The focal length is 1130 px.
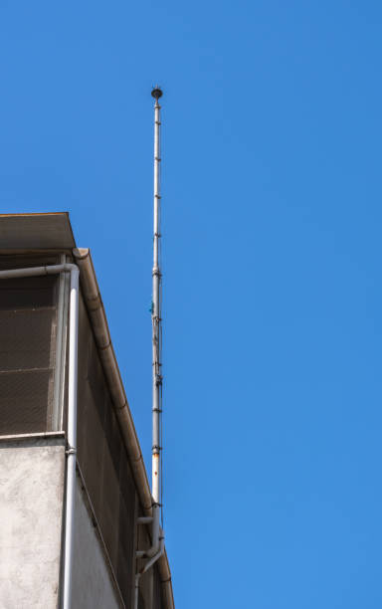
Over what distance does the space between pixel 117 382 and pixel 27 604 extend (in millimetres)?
5056

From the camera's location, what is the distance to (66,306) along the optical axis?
14727mm

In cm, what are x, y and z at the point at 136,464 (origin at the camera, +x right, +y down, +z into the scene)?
(-87, 257, 1822)

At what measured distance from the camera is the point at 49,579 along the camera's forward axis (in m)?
12.3

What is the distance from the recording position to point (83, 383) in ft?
49.4

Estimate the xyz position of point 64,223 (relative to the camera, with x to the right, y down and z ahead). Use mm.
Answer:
(-1656, -1058, 14758)

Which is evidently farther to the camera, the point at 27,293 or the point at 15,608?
the point at 27,293

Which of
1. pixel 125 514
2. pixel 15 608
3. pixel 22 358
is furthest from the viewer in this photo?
pixel 125 514

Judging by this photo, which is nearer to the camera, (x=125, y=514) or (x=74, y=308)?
(x=74, y=308)

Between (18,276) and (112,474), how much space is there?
3481mm

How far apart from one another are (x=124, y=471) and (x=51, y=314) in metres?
3.94

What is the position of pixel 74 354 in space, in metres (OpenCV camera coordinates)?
(-1.48, 0.64, 14.30)

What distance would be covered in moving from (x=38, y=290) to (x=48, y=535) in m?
3.68

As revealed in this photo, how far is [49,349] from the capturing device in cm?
1444

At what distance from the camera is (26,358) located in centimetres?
1442

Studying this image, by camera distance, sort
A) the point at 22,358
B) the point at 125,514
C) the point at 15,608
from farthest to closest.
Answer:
the point at 125,514, the point at 22,358, the point at 15,608

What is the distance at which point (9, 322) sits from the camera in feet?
48.3

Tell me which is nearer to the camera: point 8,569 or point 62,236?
point 8,569

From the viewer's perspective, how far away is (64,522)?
12.7 m

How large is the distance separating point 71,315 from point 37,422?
60.6 inches

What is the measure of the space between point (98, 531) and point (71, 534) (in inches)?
83.4

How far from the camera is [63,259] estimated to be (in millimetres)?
15070

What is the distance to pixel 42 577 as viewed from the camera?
1230 centimetres
